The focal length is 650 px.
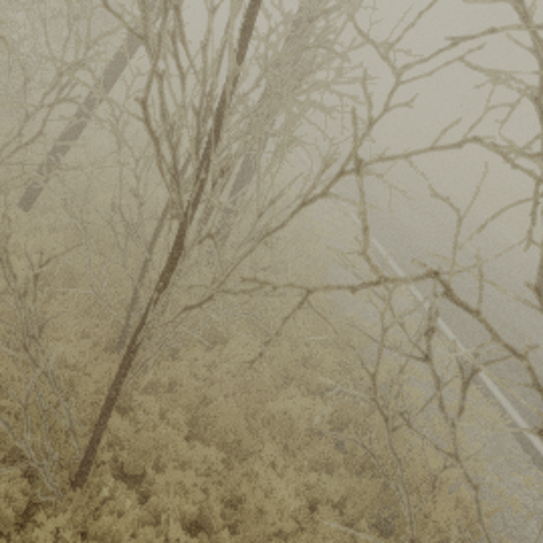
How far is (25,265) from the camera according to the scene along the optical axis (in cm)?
896

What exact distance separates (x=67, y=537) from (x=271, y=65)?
499 centimetres

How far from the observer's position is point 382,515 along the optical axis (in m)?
7.48

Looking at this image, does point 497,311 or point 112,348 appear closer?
point 112,348

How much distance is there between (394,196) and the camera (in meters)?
23.1

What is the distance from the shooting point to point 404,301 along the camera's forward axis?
48.8ft

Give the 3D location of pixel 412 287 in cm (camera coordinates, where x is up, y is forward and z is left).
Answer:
(-41, 1556, -297)

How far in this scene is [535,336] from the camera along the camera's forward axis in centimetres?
1547

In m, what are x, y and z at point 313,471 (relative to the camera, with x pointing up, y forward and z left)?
(-2.54, 8.37, -0.46)

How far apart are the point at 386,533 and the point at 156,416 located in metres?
2.93

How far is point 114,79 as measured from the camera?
33.3 ft

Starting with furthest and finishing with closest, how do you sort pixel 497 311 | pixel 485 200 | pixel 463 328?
pixel 485 200, pixel 497 311, pixel 463 328

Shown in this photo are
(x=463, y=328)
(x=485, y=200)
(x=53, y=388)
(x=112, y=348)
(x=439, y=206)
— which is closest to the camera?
(x=53, y=388)

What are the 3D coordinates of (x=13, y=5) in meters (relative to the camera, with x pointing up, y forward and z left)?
(5.85, 13.54, 5.69)

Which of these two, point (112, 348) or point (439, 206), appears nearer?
point (112, 348)

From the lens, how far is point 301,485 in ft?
24.8

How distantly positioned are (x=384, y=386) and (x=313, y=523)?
418 centimetres

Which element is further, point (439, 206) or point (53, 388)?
point (439, 206)

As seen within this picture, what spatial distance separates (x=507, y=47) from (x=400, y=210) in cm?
3123

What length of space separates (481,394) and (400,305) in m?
3.15

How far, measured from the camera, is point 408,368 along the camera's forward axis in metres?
11.1
